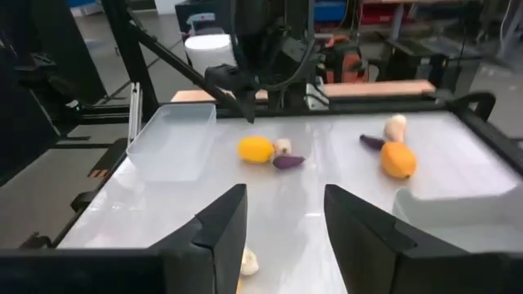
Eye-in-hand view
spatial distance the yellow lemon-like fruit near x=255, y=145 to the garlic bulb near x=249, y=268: 23 centimeters.
